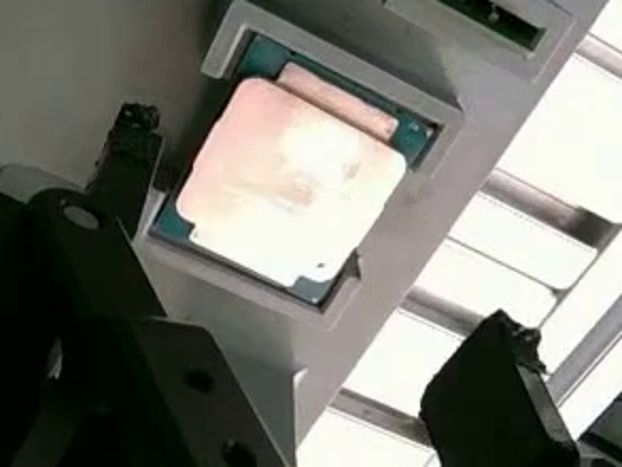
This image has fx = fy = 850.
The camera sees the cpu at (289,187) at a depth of 19.4 centimeters.
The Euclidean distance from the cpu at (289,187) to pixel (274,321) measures 4.9 centimeters.
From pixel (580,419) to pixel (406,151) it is 11.6 centimeters.
